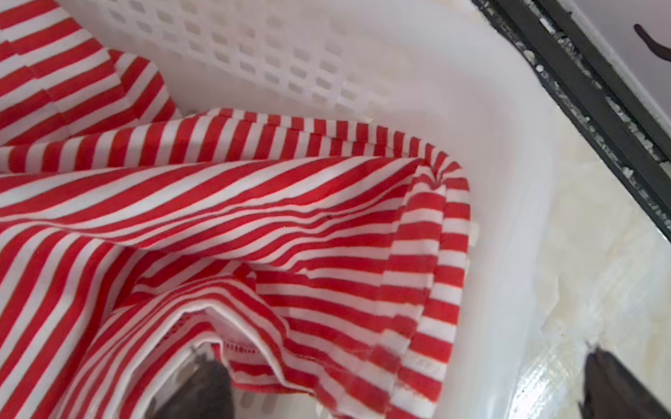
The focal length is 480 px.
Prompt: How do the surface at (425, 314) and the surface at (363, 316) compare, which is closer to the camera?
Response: the surface at (425, 314)

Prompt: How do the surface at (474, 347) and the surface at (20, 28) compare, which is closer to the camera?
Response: the surface at (474, 347)

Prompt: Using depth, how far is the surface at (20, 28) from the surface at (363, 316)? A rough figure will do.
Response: 15 cm

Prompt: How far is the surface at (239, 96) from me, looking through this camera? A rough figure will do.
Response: 20 cm

